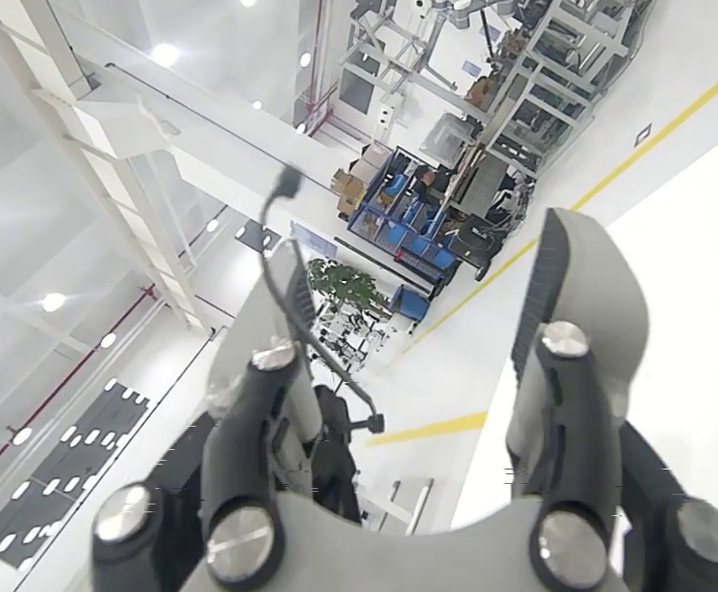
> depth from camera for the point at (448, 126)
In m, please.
approx. 4.45 meters
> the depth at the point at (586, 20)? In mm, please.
approx. 3341 millimeters
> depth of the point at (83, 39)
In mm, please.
approx. 6280 millimeters
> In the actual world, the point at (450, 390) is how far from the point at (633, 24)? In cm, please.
approx. 371 centimeters
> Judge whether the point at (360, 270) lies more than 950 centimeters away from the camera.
no
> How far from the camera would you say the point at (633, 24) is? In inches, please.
approx. 135 inches
